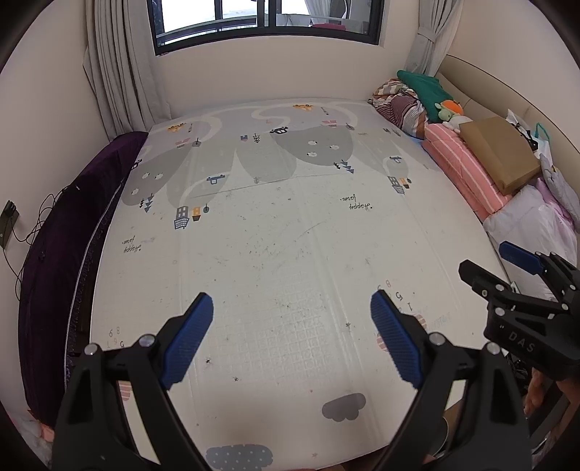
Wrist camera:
* **viewer distance to the printed play mat seen at 290,225 (cm):** 67.5
* **camera range to point 357,117 (cm):** 117.1
* **point 351,102 z-depth (cm):** 132.2
* **nearer the camera, point 465,146 or point 366,257:** point 366,257
